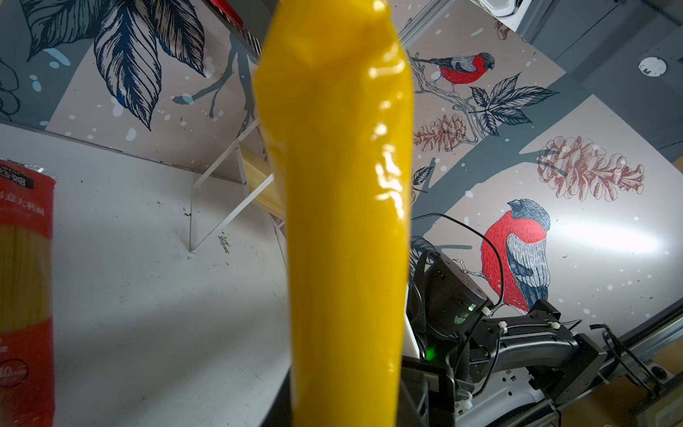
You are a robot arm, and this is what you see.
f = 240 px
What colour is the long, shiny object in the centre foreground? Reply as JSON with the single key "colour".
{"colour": "yellow"}
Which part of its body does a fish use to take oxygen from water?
Its gills
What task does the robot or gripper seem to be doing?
Holding or moving an item above a table
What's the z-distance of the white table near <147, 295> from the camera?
About 347 millimeters.
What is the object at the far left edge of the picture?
It is a red package with a clear window that looks like it holds dry spaghetti.
